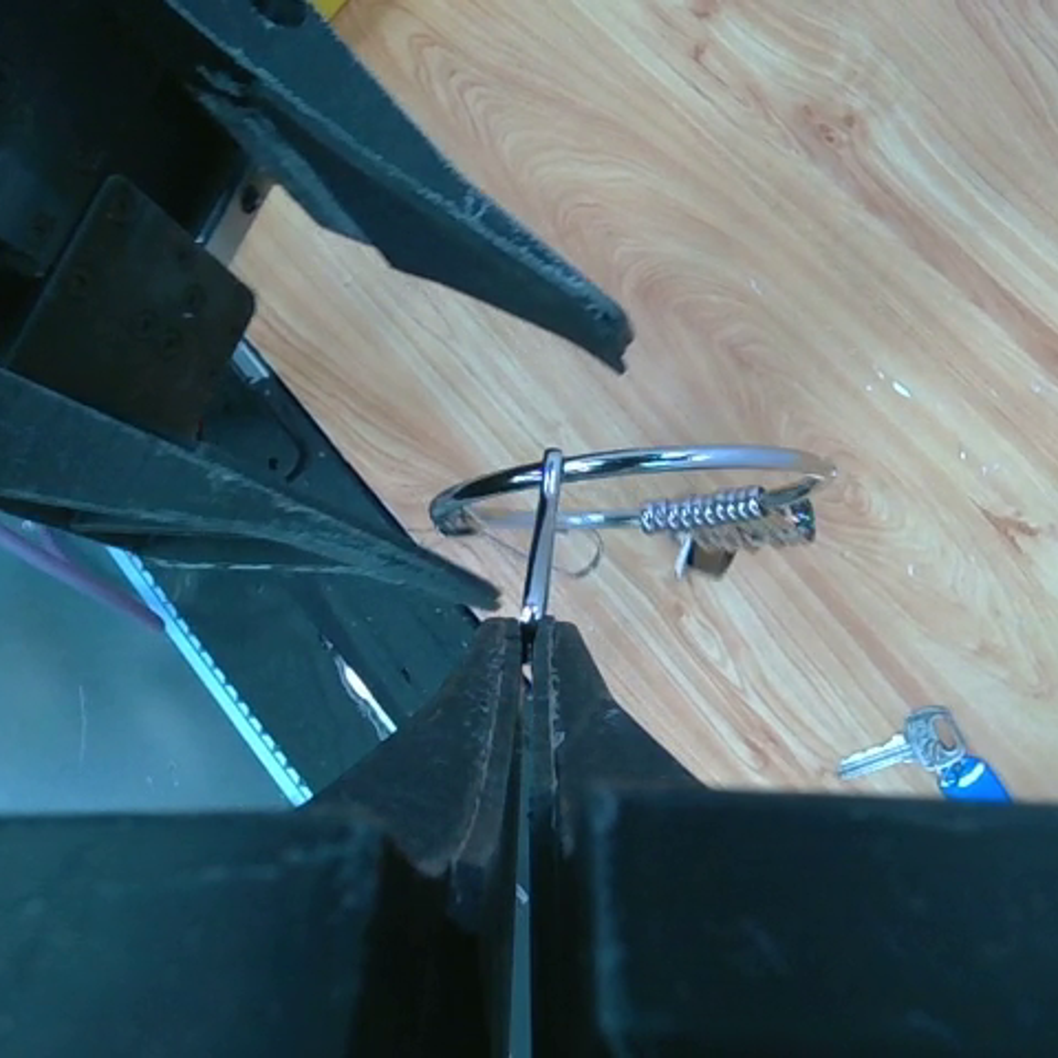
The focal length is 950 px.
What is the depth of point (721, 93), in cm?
44.1
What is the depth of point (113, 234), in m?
0.160
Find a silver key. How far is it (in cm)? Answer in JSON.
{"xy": [926, 743], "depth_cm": 39.9}
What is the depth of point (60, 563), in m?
0.511
